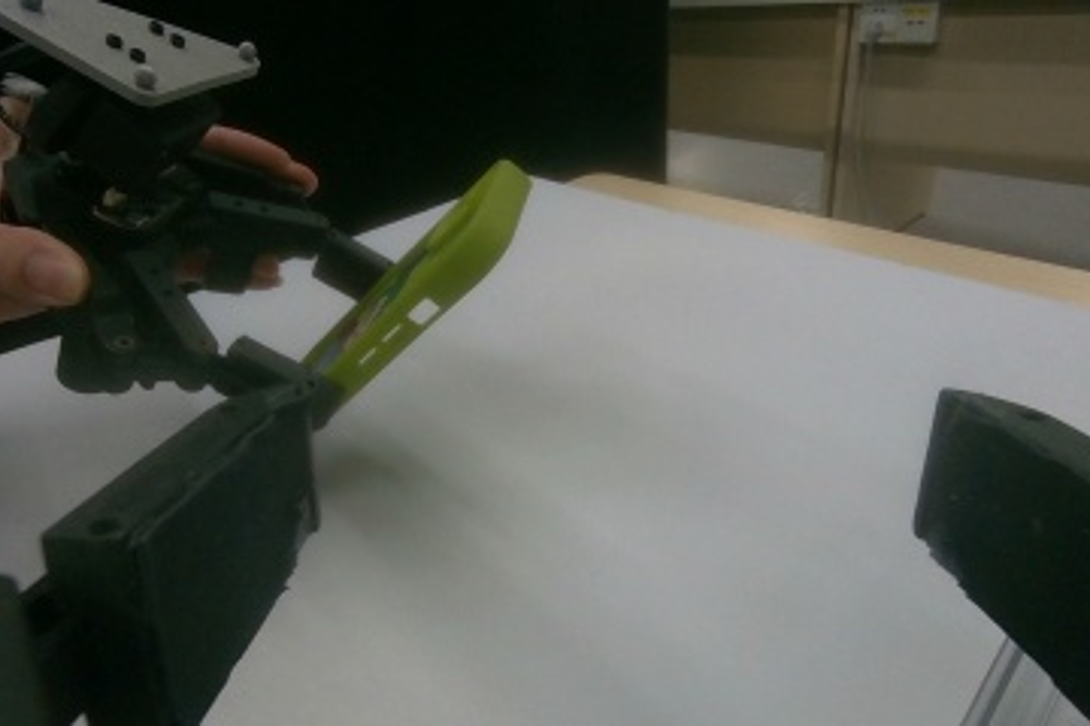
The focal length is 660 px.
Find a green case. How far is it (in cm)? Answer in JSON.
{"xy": [419, 279], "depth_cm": 20.6}
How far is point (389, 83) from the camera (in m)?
1.057
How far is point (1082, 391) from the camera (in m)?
0.296
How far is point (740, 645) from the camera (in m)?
0.211
